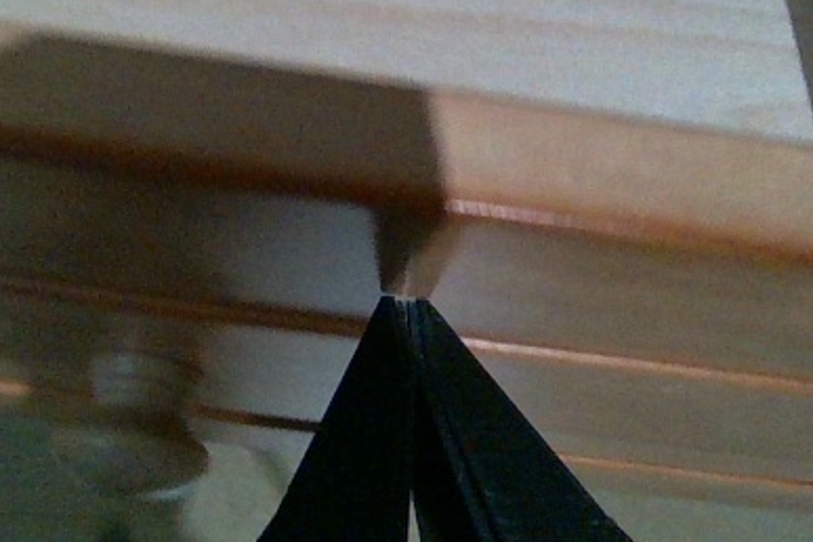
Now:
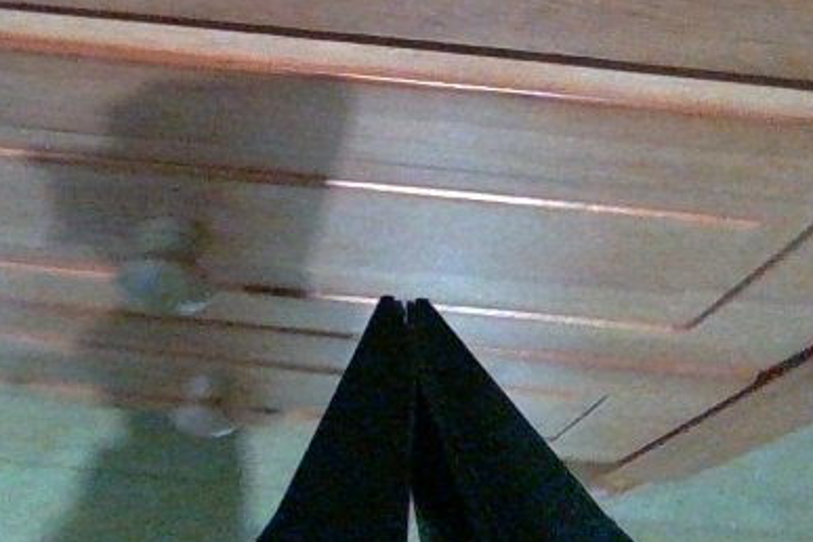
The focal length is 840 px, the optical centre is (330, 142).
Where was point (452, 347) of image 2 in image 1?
on the gripper
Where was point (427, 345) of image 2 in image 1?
on the gripper
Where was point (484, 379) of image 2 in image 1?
on the gripper
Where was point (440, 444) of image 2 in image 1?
on the gripper
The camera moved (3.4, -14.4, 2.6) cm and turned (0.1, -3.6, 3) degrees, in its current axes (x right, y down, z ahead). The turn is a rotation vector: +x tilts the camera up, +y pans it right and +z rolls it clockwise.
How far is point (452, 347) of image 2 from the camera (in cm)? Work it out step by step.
Match in image 1: it moves with the camera, so can't triangulate
Estimated depth ≈ 8.8 cm
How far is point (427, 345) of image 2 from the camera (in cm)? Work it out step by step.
Match in image 1: it moves with the camera, so can't triangulate
Estimated depth ≈ 8.8 cm
